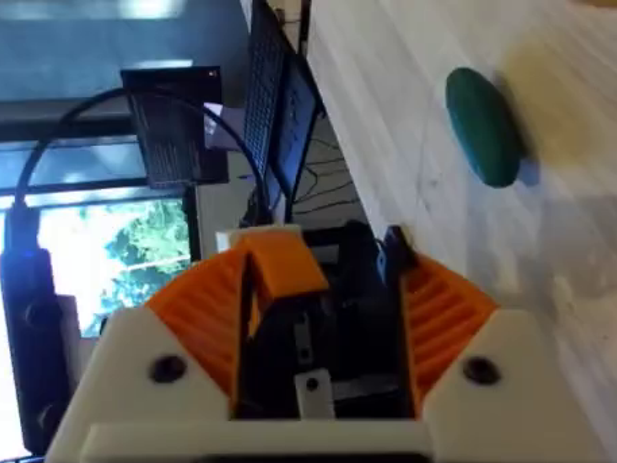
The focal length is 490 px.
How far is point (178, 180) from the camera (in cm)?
219.8
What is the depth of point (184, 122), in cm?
209.8
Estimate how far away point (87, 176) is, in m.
3.296
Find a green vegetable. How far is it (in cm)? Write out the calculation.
Pixel: (482, 123)
Edges: (458, 139), (512, 112)
Apparent span = √((512 − 458)² + (139 − 112)²) = 60 px
True span ≈ 3.6 cm
Distance = focal length × true span ÷ apparent span = 490 × 3.6 ÷ 60 = 29.4 cm
